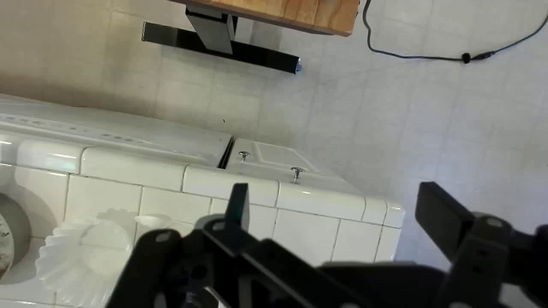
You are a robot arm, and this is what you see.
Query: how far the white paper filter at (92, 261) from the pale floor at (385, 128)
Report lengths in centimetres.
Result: 135.2 centimetres.
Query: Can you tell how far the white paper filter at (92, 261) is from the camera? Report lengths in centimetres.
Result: 51.2 centimetres.
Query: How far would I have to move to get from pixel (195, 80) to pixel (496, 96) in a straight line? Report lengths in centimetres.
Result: 147.1 centimetres.
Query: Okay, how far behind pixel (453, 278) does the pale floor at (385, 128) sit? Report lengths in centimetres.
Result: 145.3 centimetres.
